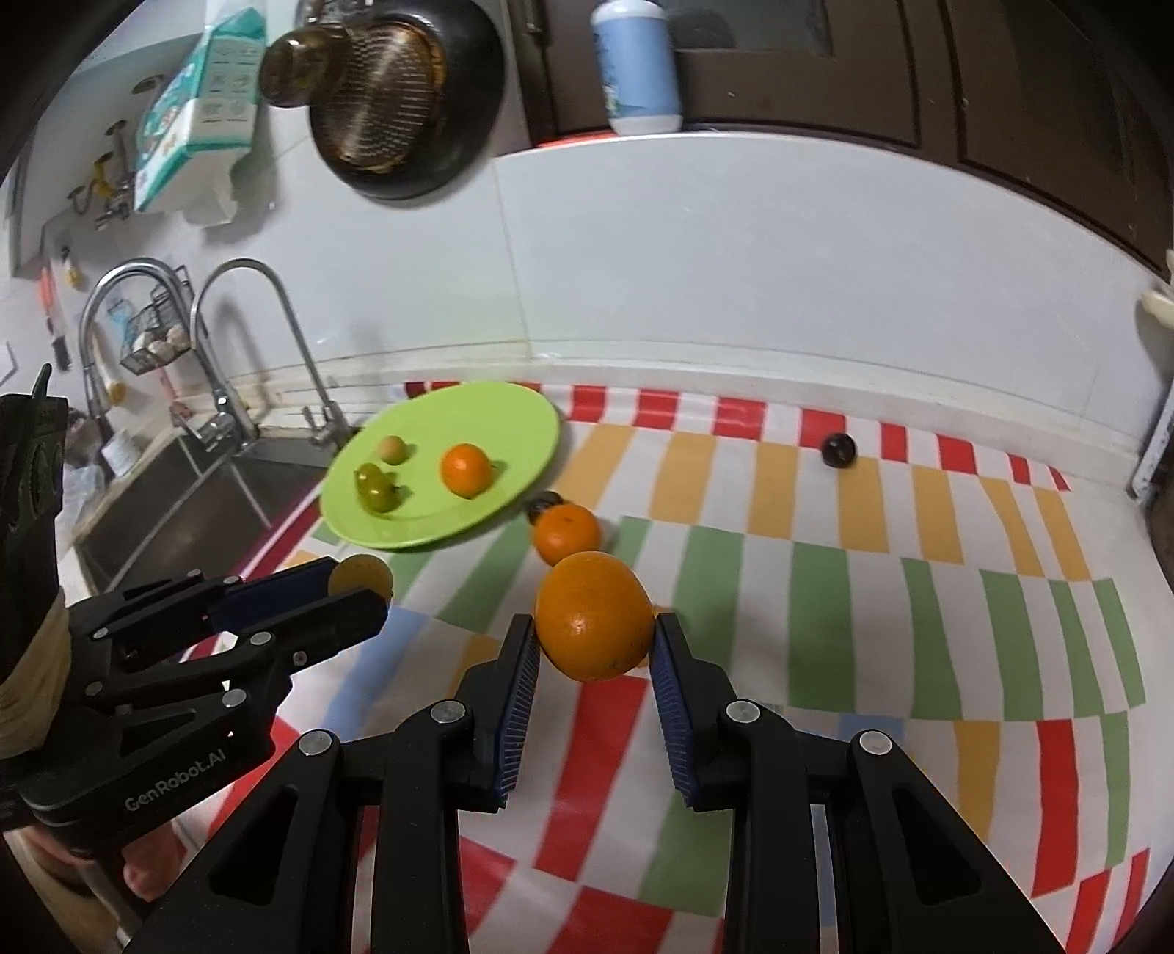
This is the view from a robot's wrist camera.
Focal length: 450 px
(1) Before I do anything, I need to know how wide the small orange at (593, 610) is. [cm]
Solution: Roughly 2.9 centimetres
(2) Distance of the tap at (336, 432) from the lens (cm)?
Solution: Roughly 44.7 centimetres
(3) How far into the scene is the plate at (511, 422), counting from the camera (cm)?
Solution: Roughly 39.5 centimetres
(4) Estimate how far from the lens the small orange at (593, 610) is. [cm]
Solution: Roughly 10.4 centimetres
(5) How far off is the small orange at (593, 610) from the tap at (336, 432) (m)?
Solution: Roughly 0.461 metres
